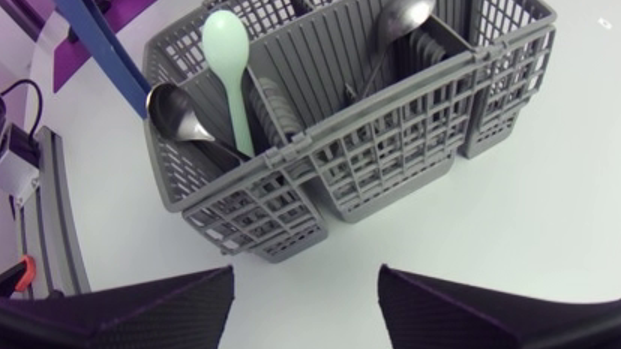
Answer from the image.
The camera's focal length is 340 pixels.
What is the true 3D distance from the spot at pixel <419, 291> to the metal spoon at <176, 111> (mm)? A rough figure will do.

150 millimeters

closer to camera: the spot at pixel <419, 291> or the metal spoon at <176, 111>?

the spot at pixel <419, 291>

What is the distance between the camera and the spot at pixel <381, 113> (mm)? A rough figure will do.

149 millimeters

